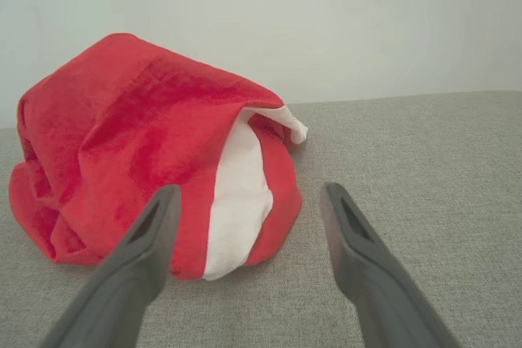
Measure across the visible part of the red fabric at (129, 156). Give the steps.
True size: about 14.2 cm
Endpoints: (89, 263), (170, 51)
Size in the image = sqrt((170 - 89)^2 + (263 - 51)^2) = 227 px
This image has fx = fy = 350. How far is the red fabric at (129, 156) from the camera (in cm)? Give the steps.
Distance = focal length * true size / size in the image = 350 * 14.2 / 227 = 21.9 cm
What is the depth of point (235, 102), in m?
0.240
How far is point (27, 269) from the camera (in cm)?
23.4
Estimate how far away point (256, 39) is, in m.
0.570
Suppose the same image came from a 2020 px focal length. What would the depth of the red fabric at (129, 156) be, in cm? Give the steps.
Distance = focal length * true size / size in the image = 2020 * 14.2 / 227 = 126.4 cm
